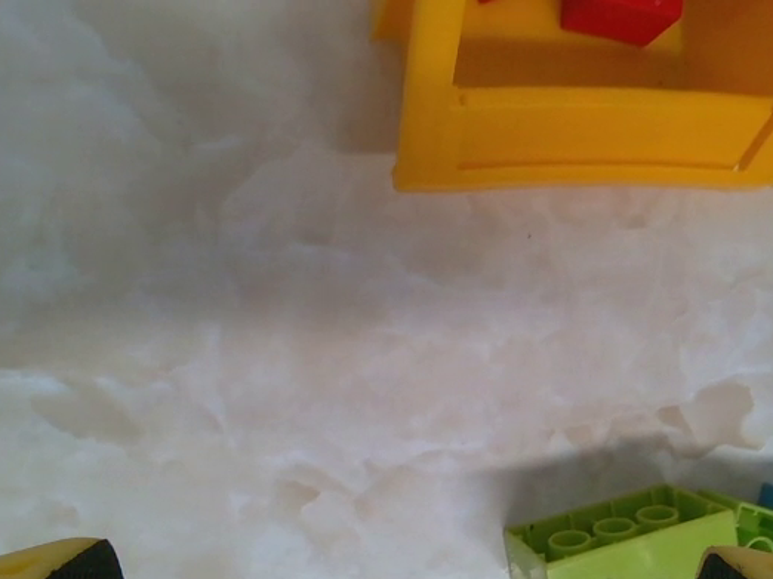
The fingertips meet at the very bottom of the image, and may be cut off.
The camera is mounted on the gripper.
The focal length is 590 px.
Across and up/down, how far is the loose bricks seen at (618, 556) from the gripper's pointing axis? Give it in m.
0.063 m to the right and 0.054 m down
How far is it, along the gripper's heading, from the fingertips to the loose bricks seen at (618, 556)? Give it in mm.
59 mm
